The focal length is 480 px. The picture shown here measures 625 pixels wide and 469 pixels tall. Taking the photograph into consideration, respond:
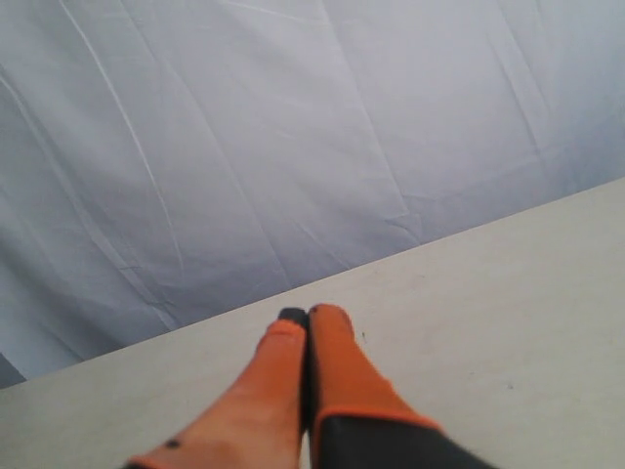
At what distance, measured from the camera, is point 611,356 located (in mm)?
380

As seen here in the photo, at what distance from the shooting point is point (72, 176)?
29.97 inches

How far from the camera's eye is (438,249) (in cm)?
64.8

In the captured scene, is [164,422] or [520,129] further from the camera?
[520,129]

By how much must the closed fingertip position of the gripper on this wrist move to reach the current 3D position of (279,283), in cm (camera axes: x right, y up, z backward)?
(-5.3, -8.9, -70.5)

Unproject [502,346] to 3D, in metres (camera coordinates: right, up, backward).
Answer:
(0.173, -0.120, -0.438)

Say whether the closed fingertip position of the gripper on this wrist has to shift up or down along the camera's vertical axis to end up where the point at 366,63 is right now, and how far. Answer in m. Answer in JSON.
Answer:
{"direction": "up", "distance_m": 0.243}

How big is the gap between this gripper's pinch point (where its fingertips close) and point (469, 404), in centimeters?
32.5

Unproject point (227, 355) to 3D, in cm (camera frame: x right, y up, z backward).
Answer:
(-10.7, -18.1, -61.8)

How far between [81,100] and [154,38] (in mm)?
147

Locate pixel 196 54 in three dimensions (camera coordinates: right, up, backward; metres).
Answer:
(-0.162, 0.226, -0.687)

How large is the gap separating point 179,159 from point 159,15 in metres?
0.206

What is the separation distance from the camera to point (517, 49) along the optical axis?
2.189 feet

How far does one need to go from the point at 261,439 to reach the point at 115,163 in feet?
2.484

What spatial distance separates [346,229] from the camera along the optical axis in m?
0.780

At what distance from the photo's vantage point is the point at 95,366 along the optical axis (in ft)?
2.475

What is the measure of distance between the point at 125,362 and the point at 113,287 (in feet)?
0.536

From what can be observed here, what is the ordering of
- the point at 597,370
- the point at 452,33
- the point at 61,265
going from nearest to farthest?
the point at 597,370 < the point at 452,33 < the point at 61,265

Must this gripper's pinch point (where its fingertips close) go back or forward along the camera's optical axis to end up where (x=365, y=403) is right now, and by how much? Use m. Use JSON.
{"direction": "back", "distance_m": 0.045}

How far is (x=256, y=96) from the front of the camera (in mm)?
706

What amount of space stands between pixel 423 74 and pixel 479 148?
139 mm

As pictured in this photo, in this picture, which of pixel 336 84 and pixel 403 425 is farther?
pixel 336 84

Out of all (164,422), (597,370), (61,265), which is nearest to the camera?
(597,370)

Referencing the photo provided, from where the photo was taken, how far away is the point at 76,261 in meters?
0.820

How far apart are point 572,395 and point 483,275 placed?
20.0cm

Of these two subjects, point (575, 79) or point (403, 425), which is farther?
point (575, 79)

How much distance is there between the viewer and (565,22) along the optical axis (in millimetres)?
652
